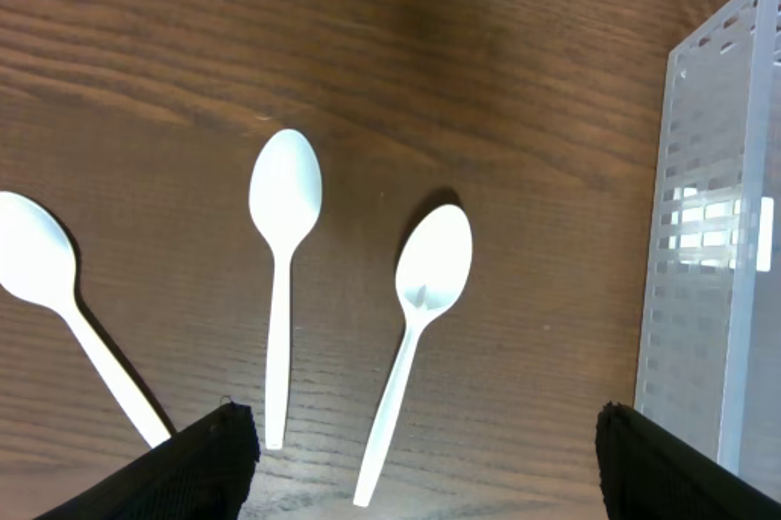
1. To put the white basket at pixel (769, 378) dead centre, is aiming the camera a bit more to the right the correct fix?
yes
2. As the wrist camera sees it, which direction, right or left, takes the gripper away from contact with the spoon at pixel (28, 247)?
right
